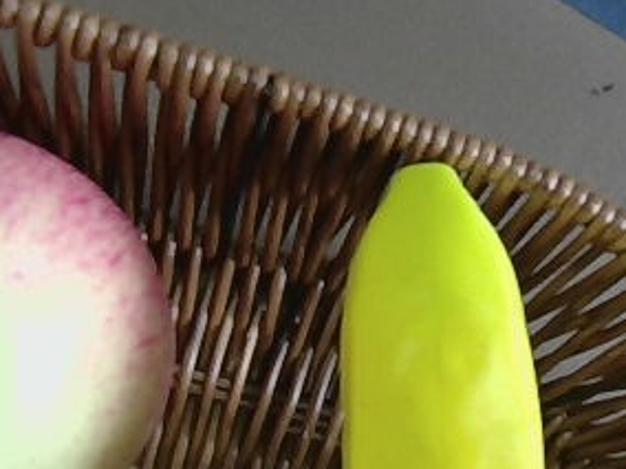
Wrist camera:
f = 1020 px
How distant is pixel (x=519, y=27) from pixel (x=234, y=172), in inches? Answer: 3.1in.
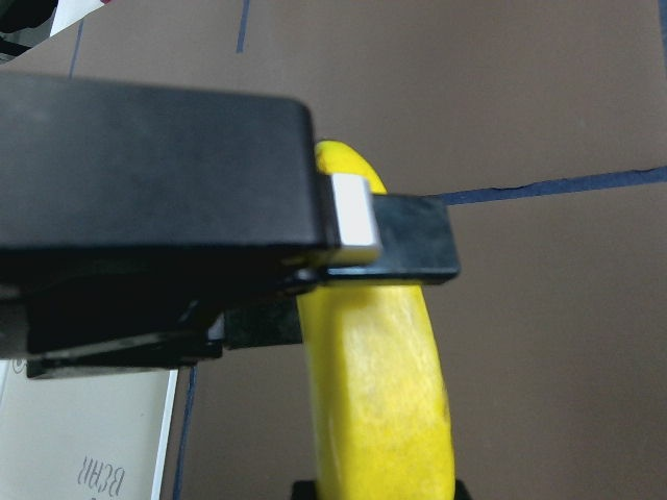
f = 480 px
How distant is pixel (x=197, y=245) from pixel (x=588, y=160), in inches? Answer: 12.3in.
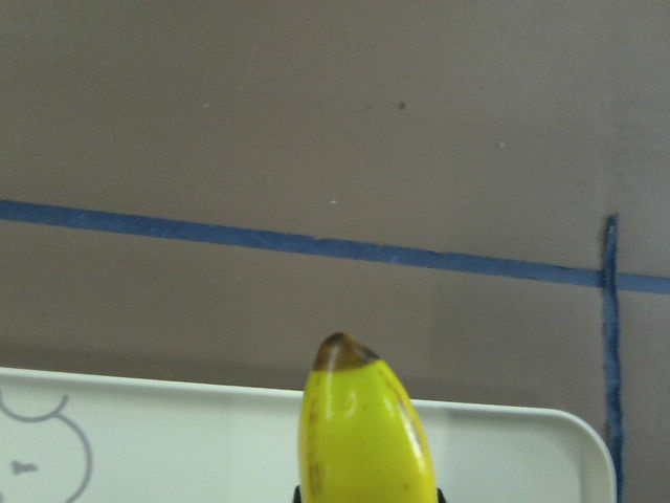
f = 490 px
How distant is the held banana near (x=366, y=441) from pixel (x=112, y=276), in inches? Answer: 6.3in.
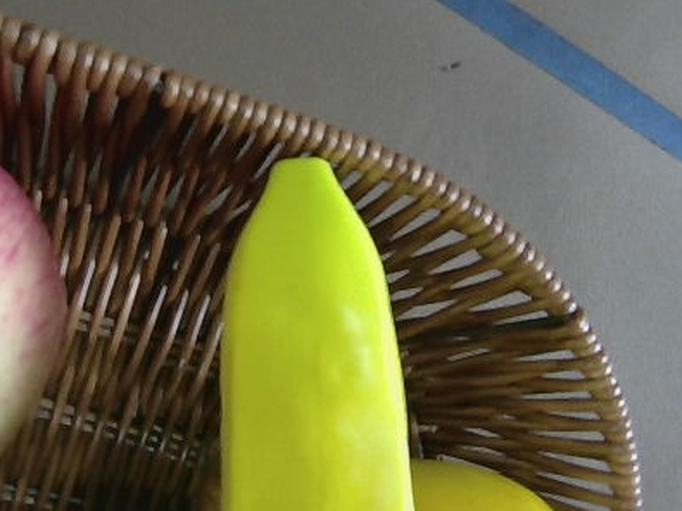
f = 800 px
How distant is the banana near (x=313, y=425) from pixel (x=95, y=100), in inches? Answer: 3.0in.
